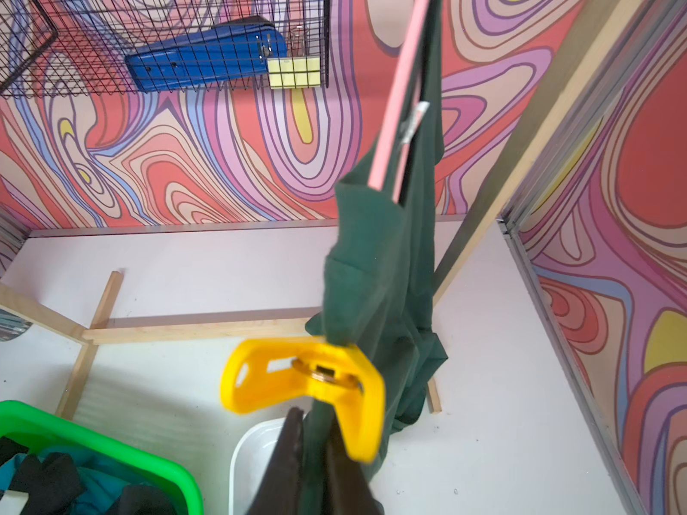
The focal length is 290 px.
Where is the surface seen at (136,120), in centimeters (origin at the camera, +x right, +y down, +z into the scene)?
(-37.4, -23.1, 48.6)

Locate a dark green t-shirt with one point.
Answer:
[377, 276]

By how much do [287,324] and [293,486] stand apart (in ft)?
1.482

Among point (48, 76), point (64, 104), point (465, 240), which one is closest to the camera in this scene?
point (465, 240)

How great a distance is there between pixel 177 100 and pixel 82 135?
0.691 feet

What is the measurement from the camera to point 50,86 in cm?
42.9

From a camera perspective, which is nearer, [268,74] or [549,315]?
[268,74]

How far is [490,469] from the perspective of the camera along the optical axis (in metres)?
0.427

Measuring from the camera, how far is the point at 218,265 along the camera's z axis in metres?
0.600

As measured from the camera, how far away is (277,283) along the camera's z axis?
0.579 m

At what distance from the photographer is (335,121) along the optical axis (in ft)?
1.712

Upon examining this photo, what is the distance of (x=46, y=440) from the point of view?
389 millimetres

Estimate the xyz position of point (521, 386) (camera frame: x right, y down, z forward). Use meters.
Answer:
(0.280, 0.191, 0.489)

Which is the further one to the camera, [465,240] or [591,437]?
[591,437]

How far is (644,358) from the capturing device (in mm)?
439

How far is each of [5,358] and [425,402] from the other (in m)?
0.763

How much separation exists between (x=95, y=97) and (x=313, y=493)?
643 millimetres

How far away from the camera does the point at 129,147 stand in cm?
52.3

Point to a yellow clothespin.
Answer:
(310, 379)
